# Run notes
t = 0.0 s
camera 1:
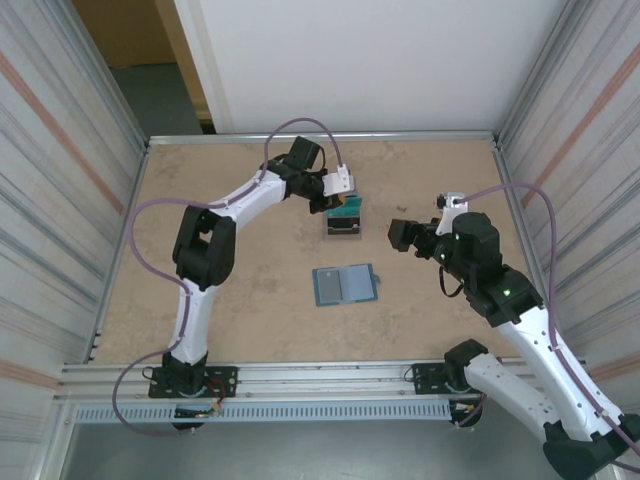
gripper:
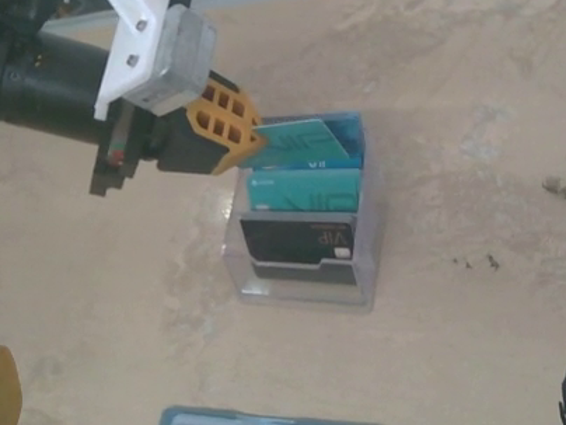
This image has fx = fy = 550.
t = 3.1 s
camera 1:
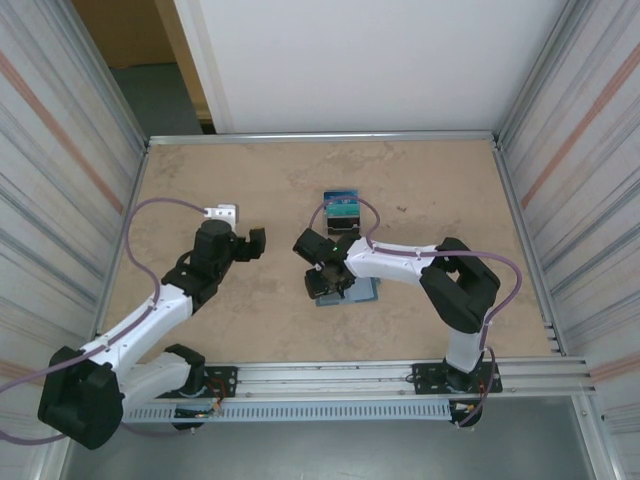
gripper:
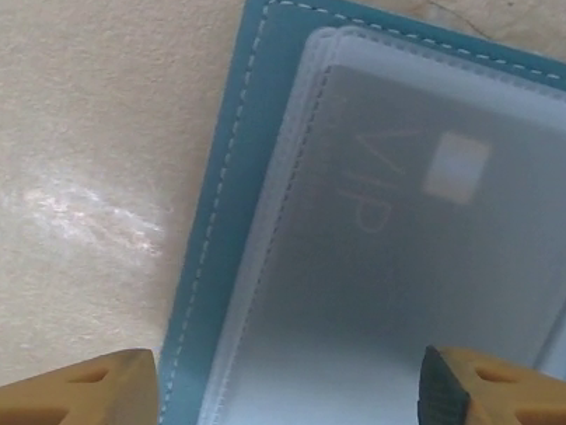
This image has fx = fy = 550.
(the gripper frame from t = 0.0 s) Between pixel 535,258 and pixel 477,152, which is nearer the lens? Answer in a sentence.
Between pixel 477,152 and pixel 535,258, the one that comes first in depth is pixel 535,258.
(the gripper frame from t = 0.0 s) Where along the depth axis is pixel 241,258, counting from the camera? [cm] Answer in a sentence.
Relative to the camera, pixel 241,258 sits at a depth of 45.3 cm.
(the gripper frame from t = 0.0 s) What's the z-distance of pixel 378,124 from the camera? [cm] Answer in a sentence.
By my estimate, pixel 378,124 is 48.1 cm from the camera.
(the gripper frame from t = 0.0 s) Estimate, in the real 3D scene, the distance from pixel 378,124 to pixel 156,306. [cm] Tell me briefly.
Straight-line distance, pixel 378,124 to pixel 156,306: 24.6 cm.
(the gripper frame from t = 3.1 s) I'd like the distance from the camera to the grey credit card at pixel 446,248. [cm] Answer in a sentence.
By my estimate, the grey credit card at pixel 446,248 is 9.9 cm from the camera.
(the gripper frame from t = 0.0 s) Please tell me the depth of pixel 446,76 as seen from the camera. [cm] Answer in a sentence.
Pixel 446,76 lies at roughly 48.1 cm from the camera.
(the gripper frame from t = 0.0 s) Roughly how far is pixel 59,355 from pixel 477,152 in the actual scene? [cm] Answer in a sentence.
The distance of pixel 59,355 from pixel 477,152 is about 38.3 cm.
